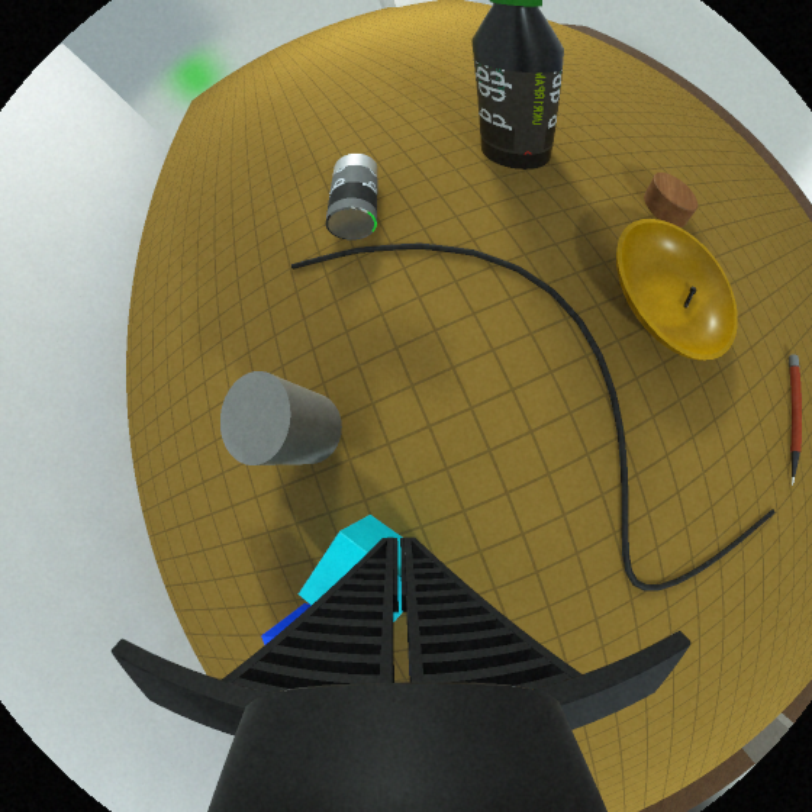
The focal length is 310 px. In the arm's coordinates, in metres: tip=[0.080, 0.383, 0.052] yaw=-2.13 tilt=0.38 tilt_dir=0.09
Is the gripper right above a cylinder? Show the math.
Cylinder: at (277, 422)
Spot straight below the gripper: (417, 523)
Error right in the picture: about -0.048 m
Error up in the picture: about 0.049 m
Picture right, in the arm's axes = (cos(yaw), sin(yaw)) = (cos(-2.13), sin(-2.13)) = (-0.531, -0.848)
Picture up, in the arm's axes = (-sin(yaw), cos(yaw)) = (0.848, -0.531)
Move = error right * picture right + error up * picture up = -0.048 * (-0.531, -0.848) + 0.049 * (0.848, -0.531) = (0.067, 0.015) m
Goal = tip + move = (0.080, 0.383) + (0.067, 0.015) = (0.147, 0.398) m
Length of the move = sqrt(0.067^2 + 0.015^2) = 0.069 m
Lined up (within 0.02 m)? 0.069 >= 0.02, so no
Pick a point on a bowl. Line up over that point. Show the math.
Bowl: at (667, 286)
Spot straight below the gripper: (417, 523)
Error right in the picture: about 0.165 m
Error up in the picture: about 0.130 m
Picture right, in the arm's axes = (cos(yaw), sin(yaw)) = (cos(-2.13), sin(-2.13)) = (-0.531, -0.848)
Picture up, in the arm's axes = (-sin(yaw), cos(yaw)) = (0.848, -0.531)
Move = error right * picture right + error up * picture up = 0.165 * (-0.531, -0.848) + 0.130 * (0.848, -0.531) = (0.023, -0.209) m
Goal = tip + move = (0.080, 0.383) + (0.023, -0.209) = (0.103, 0.174) m
Length of the move = sqrt(0.023^2 + (-0.209)^2) = 0.210 m
Lined up already (within 0.02 m)? 0.210 >= 0.02, so no
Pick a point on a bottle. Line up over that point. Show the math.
Bottle: at (514, 92)
Spot straight below the gripper: (417, 523)
Error right in the picture: about 0.077 m
Error up in the picture: about 0.238 m
Picture right, in the arm's axes = (cos(yaw), sin(yaw)) = (cos(-2.13), sin(-2.13)) = (-0.531, -0.848)
Picture up, in the arm's axes = (-sin(yaw), cos(yaw)) = (0.848, -0.531)
Move = error right * picture right + error up * picture up = 0.077 * (-0.531, -0.848) + 0.238 * (0.848, -0.531) = (0.161, -0.192) m
Goal = tip + move = (0.080, 0.383) + (0.161, -0.192) = (0.241, 0.191) m
Length of the move = sqrt(0.161^2 + (-0.192)^2) = 0.251 m
Lined up already (within 0.02 m)? 0.251 >= 0.02, so no
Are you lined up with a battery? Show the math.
Battery: at (353, 197)
Spot straight below the gripper: (417, 523)
Error right in the picture: about -0.030 m
Error up in the picture: about 0.188 m
Picture right, in the arm's axes = (cos(yaw), sin(yaw)) = (cos(-2.13), sin(-2.13)) = (-0.531, -0.848)
Picture up, in the arm's axes = (-sin(yaw), cos(yaw)) = (0.848, -0.531)
Move = error right * picture right + error up * picture up = -0.030 * (-0.531, -0.848) + 0.188 * (0.848, -0.531) = (0.175, -0.074) m
Goal = tip + move = (0.080, 0.383) + (0.175, -0.074) = (0.255, 0.309) m
Length of the move = sqrt(0.175^2 + (-0.074)^2) = 0.190 m
Lined up (within 0.02 m)? 0.190 >= 0.02, so no
